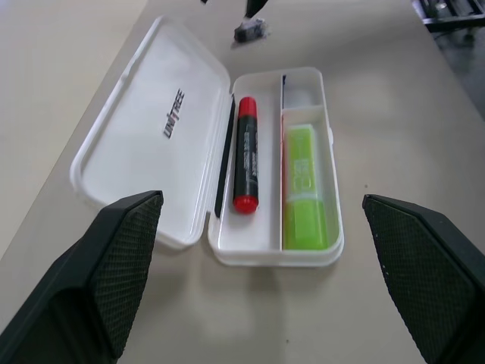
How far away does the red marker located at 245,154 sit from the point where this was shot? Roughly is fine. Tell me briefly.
Looks like 10 inches.
